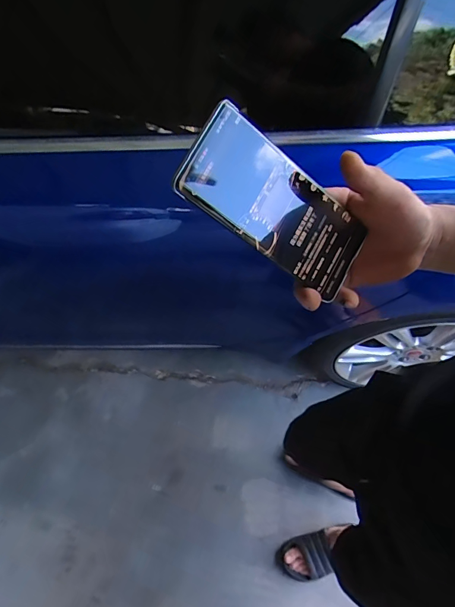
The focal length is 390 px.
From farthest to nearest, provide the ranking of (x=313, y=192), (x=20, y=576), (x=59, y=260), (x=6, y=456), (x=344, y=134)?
(x=6, y=456) → (x=20, y=576) → (x=59, y=260) → (x=344, y=134) → (x=313, y=192)

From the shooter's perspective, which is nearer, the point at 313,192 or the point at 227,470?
the point at 313,192

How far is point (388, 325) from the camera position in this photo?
105.0 centimetres

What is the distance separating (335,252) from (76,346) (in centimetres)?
122.0

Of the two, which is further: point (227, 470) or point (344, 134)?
point (227, 470)

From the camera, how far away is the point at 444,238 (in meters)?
0.352

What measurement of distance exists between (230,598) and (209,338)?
0.780 meters

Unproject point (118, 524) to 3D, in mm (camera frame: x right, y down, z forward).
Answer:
(-353, 716, 1267)

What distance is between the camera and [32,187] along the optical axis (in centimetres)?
80.3

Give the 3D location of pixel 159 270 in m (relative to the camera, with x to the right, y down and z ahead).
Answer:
(-0.180, -0.087, 1.038)

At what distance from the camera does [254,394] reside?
1.511 m

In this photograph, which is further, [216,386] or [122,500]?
[216,386]

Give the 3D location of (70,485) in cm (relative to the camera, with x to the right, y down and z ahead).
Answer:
(-52.2, 60.8, 130.7)

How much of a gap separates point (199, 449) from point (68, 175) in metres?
1.016

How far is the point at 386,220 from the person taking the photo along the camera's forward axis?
0.320 meters

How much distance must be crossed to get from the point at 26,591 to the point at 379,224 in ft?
4.680

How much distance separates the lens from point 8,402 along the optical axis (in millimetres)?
1419

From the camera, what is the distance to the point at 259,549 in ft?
4.066

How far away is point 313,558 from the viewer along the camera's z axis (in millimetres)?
1193

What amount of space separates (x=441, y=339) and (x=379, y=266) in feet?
3.062

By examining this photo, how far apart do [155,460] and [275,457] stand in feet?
1.381

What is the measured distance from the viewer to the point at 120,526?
4.146ft

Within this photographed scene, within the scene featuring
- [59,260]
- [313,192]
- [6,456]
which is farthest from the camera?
[6,456]
